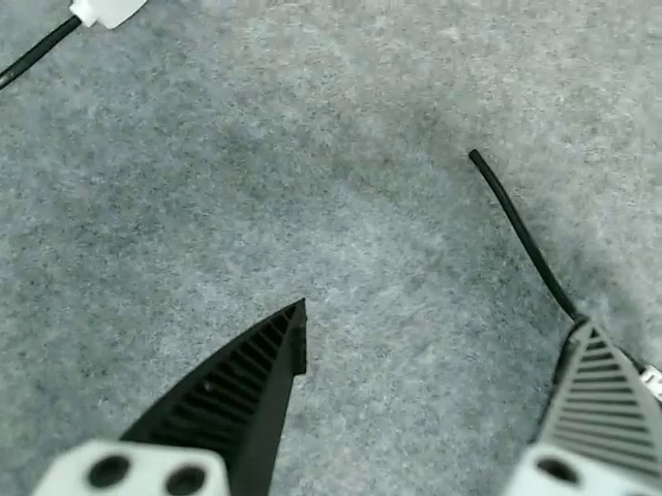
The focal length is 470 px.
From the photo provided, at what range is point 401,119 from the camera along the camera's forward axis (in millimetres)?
234

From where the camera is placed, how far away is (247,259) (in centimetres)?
21.3

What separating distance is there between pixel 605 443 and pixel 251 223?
0.168 m

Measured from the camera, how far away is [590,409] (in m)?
0.083

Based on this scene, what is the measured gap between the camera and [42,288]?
20.3 cm

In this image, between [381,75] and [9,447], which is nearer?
[9,447]

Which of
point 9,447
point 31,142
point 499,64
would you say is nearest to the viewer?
point 9,447

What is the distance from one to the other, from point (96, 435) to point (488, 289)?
7.10 inches

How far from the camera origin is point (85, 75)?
0.227 m

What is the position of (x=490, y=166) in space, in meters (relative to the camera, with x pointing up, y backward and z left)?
(0.041, -0.231, -0.079)

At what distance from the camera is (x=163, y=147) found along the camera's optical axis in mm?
222

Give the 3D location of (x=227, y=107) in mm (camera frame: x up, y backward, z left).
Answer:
(69, -228, 50)

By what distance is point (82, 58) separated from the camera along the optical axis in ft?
0.752

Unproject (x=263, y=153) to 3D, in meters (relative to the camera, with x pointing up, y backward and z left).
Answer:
(0.046, -0.224, 0.032)

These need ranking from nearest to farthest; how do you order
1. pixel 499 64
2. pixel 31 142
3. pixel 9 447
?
pixel 9 447, pixel 31 142, pixel 499 64

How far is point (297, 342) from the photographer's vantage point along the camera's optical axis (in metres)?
0.118

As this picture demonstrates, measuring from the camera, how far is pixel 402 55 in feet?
0.794

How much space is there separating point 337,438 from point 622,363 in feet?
0.430

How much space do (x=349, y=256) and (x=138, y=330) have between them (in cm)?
9.8

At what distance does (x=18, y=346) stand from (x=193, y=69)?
5.86 inches

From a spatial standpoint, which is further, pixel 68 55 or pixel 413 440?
pixel 68 55

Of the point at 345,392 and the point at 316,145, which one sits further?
the point at 316,145

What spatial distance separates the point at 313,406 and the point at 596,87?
0.216 metres
